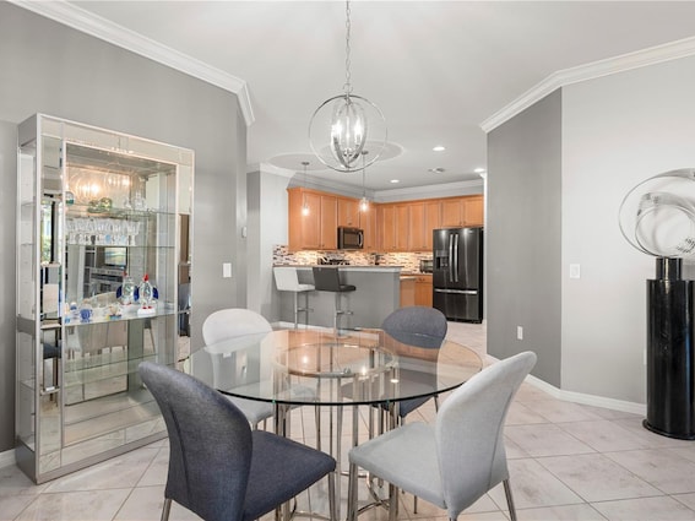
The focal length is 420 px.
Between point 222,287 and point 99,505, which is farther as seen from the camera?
point 222,287

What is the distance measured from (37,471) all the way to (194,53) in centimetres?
276

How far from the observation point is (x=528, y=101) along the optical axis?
380 centimetres

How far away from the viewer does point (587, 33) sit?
2781 millimetres

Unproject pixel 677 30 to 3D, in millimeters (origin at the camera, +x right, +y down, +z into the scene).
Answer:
(2177, -1521, 2758)

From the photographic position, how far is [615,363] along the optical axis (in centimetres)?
321

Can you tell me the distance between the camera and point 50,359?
2.17m

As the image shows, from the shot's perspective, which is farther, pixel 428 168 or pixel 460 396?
pixel 428 168

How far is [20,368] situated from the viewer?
228 centimetres

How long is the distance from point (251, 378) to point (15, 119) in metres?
2.00

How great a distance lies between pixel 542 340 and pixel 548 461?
1.47m

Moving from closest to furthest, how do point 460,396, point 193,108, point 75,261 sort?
point 460,396 → point 75,261 → point 193,108

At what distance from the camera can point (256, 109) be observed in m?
4.15

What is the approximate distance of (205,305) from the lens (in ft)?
10.8

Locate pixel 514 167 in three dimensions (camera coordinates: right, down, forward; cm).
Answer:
(165, -92, 413)

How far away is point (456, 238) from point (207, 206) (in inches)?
201

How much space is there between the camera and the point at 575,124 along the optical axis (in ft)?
11.1

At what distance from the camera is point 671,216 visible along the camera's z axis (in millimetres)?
2970

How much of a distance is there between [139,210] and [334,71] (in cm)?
182

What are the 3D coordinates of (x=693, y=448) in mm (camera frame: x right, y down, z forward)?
(2129, 1155, 2574)

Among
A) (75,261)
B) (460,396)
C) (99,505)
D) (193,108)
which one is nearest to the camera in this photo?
(460,396)

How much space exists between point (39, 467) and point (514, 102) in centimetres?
444
